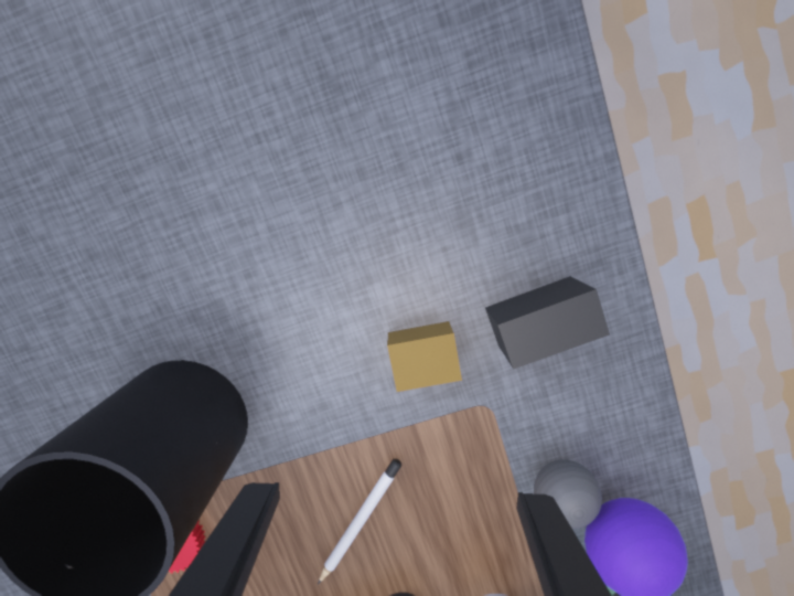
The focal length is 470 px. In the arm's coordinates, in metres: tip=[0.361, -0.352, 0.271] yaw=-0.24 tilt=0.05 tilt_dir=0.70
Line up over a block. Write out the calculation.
Block: at (424, 357)
Going straight down, the gripper lands at: (396, 305)
Error right in the picture: about 0.016 m
Error up in the picture: about -0.024 m
Picture right, in the arm's axes = (cos(yaw), sin(yaw)) = (cos(-0.24), sin(-0.24)) = (0.971, -0.238)
Picture up, in the arm's axes = (-sin(yaw), cos(yaw)) = (0.238, 0.971)
Move = error right * picture right + error up * picture up = 0.016 * (0.971, -0.238) + (-0.024) * (0.238, 0.971) = (0.010, -0.027) m
Goal = tip + move = (0.361, -0.352) + (0.010, -0.027) = (0.371, -0.379) m
Length of the move = sqrt(0.010^2 + (-0.027)^2) = 0.029 m
Lined up already (within 0.02 m)? 0.029 >= 0.02, so no
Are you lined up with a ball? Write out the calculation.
Ball: at (570, 490)
Going straight down, the gripper lands at: (396, 305)
Error right in the picture: about 0.105 m
Error up in the picture: about -0.100 m
Picture right, in the arm's axes = (cos(yaw), sin(yaw)) = (cos(-0.24), sin(-0.24)) = (0.971, -0.238)
Picture up, in the arm's axes = (-sin(yaw), cos(yaw)) = (0.238, 0.971)
Move = error right * picture right + error up * picture up = 0.105 * (0.971, -0.238) + (-0.100) * (0.238, 0.971) = (0.078, -0.122) m
Goal = tip + move = (0.361, -0.352) + (0.078, -0.122) = (0.439, -0.474) m
Length of the move = sqrt(0.078^2 + (-0.122)^2) = 0.145 m
Lined up (within 0.02 m)? 0.145 >= 0.02, so no
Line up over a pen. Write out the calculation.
Pen: at (361, 517)
Going straight down, the gripper lands at: (396, 305)
Error right in the picture: about -0.020 m
Error up in the picture: about -0.142 m
Picture right, in the arm's axes = (cos(yaw), sin(yaw)) = (cos(-0.24), sin(-0.24)) = (0.971, -0.238)
Picture up, in the arm's axes = (-sin(yaw), cos(yaw)) = (0.238, 0.971)
Move = error right * picture right + error up * picture up = -0.020 * (0.971, -0.238) + (-0.142) * (0.238, 0.971) = (-0.053, -0.133) m
Goal = tip + move = (0.361, -0.352) + (-0.053, -0.133) = (0.308, -0.485) m
Length of the move = sqrt((-0.053)^2 + (-0.133)^2) = 0.143 m
Lined up already (within 0.02 m)? 0.143 >= 0.02, so no
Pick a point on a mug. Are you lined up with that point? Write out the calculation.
Mug: at (104, 511)
Going straight down, the gripper lands at: (396, 305)
Error right in the picture: about -0.156 m
Error up in the picture: about -0.106 m
Picture right, in the arm's axes = (cos(yaw), sin(yaw)) = (cos(-0.24), sin(-0.24)) = (0.971, -0.238)
Picture up, in the arm's axes = (-sin(yaw), cos(yaw)) = (0.238, 0.971)
Move = error right * picture right + error up * picture up = -0.156 * (0.971, -0.238) + (-0.106) * (0.238, 0.971) = (-0.177, -0.066) m
Goal = tip + move = (0.361, -0.352) + (-0.177, -0.066) = (0.184, -0.418) m
Length of the move = sqrt((-0.177)^2 + (-0.066)^2) = 0.189 m
Lined up (within 0.02 m)? 0.189 >= 0.02, so no
